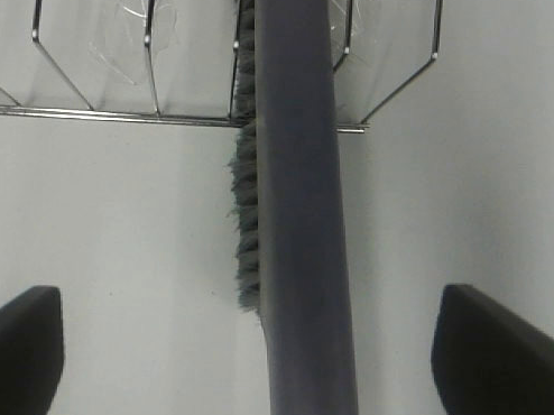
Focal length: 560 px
> Camera distance of the brush @ (299, 211) in inches? Format: JSON
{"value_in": 7.9}
> Which is the more distant of point (462, 222) and point (509, 322)? Format: JSON
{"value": "point (462, 222)"}
> Say how far the brush @ (299, 211) is from point (462, 222). Report lengths in inches. Format: JSON
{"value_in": 6.3}
> Along the viewing direction, how far away is point (75, 233) in inches? Format: JSON
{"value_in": 11.8}
